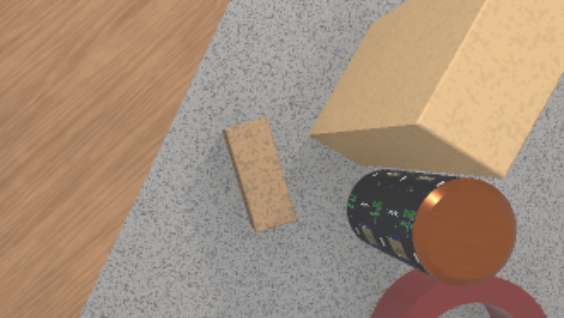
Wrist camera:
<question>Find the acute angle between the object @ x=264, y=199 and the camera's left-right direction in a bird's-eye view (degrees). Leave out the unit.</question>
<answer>73</answer>
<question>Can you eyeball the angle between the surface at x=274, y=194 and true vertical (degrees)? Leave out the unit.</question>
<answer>90</answer>
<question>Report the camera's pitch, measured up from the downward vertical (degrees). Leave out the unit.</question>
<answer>9</answer>
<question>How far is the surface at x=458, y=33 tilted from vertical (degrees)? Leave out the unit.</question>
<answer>1</answer>
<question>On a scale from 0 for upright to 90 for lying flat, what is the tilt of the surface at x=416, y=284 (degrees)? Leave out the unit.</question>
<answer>0</answer>
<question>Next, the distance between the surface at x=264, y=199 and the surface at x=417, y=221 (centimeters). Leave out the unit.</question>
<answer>11.6</answer>
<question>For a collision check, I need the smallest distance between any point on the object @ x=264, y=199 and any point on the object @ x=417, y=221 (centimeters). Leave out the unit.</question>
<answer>3.9</answer>
